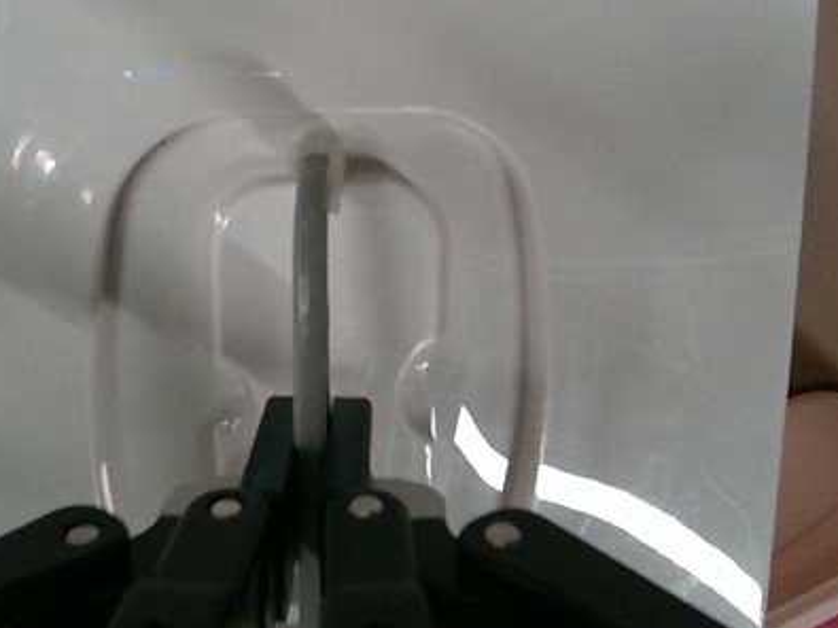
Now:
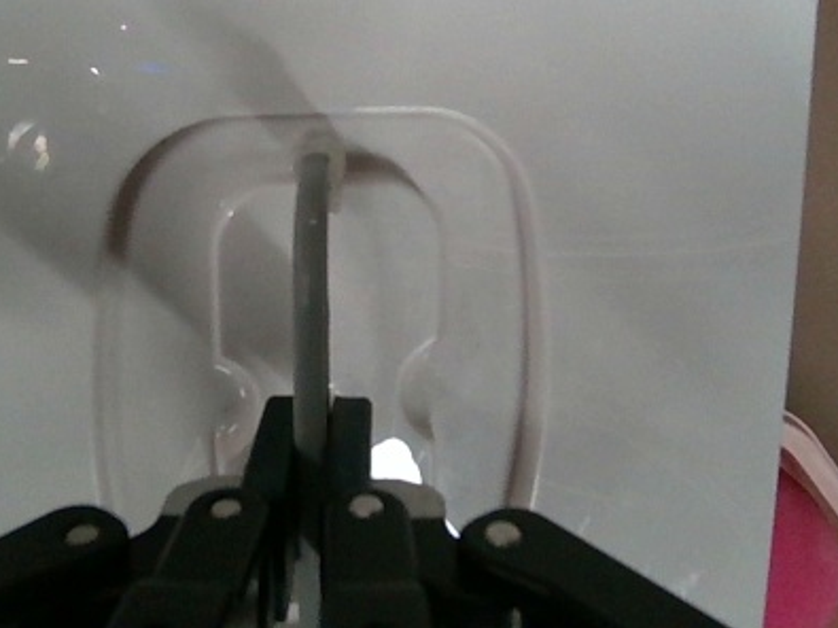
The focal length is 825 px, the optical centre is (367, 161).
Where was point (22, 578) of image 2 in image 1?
on the gripper
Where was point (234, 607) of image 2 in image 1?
on the gripper
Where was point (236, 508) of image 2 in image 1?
on the gripper
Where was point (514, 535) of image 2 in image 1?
on the gripper
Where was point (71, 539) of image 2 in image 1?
on the gripper
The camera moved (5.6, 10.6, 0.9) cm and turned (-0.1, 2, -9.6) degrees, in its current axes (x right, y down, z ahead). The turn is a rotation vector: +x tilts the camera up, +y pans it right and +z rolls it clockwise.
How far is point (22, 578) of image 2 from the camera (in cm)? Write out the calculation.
In image 1: it moves with the camera, so can't triangulate
Depth ~ 10.2 cm
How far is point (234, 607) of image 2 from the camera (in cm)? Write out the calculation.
In image 1: it moves with the camera, so can't triangulate
Depth ~ 9.7 cm
